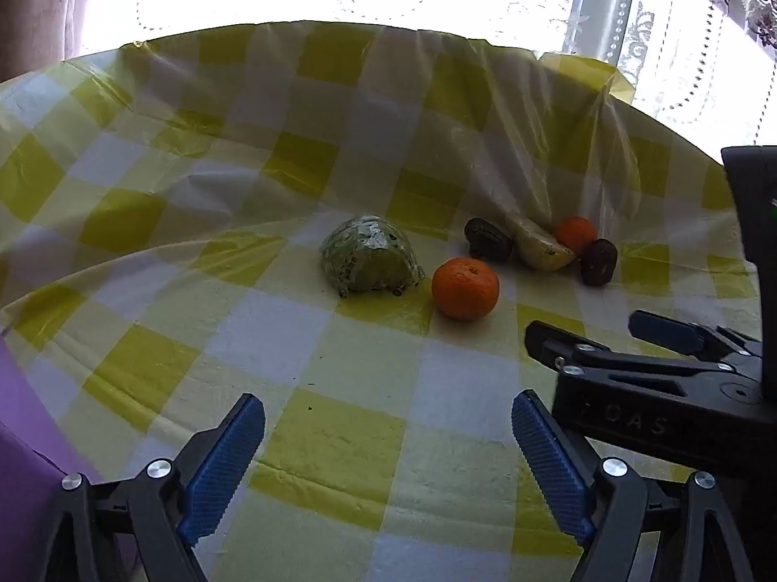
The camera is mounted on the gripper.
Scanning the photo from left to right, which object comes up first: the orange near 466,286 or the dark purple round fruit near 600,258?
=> the orange
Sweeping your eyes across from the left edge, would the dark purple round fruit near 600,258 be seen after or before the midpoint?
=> after
